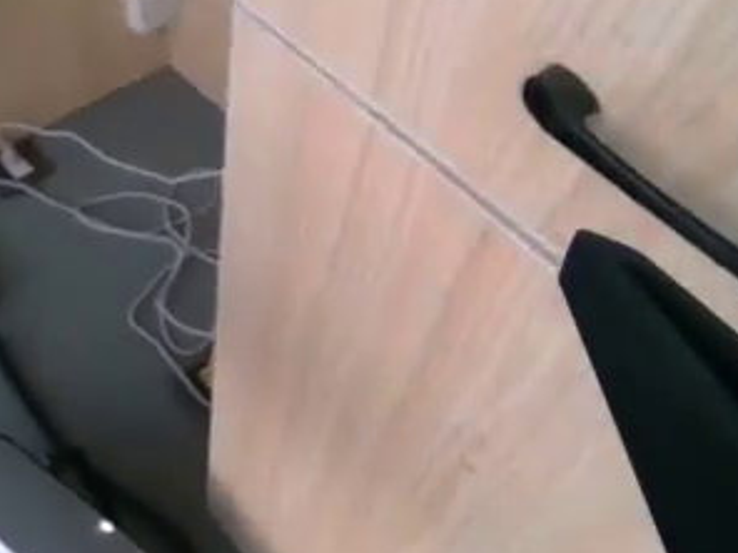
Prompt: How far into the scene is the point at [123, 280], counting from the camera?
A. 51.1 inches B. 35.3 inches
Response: A

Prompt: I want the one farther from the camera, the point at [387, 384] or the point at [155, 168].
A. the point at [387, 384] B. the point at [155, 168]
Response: B

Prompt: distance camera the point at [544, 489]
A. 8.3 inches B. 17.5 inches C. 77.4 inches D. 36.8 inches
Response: B

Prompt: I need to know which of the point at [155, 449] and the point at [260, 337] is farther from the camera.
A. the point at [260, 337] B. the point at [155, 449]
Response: B

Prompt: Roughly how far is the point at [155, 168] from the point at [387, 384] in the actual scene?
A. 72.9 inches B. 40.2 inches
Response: B

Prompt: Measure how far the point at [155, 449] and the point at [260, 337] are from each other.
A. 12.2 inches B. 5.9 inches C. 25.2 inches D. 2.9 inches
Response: C

